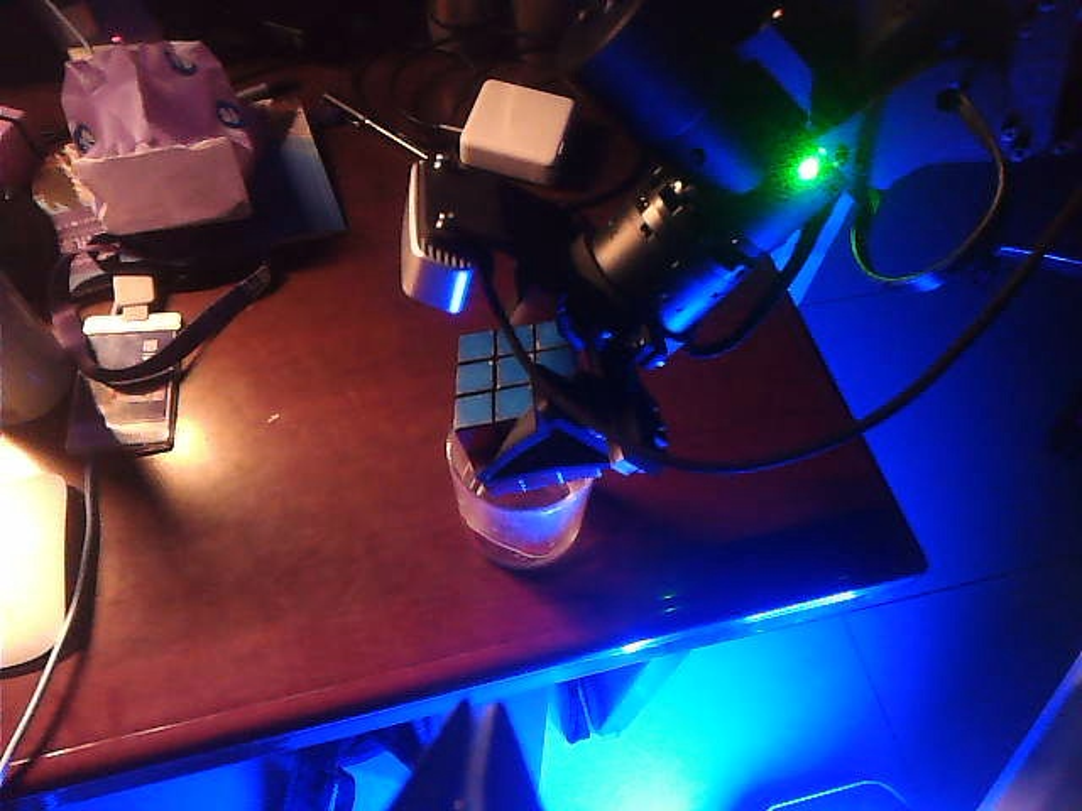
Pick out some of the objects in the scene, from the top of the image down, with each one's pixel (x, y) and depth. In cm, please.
white power adapter: [513, 130], 60.5 cm
white lamp: [32, 507], 44.7 cm
clear plastic cup: [536, 527], 40.1 cm

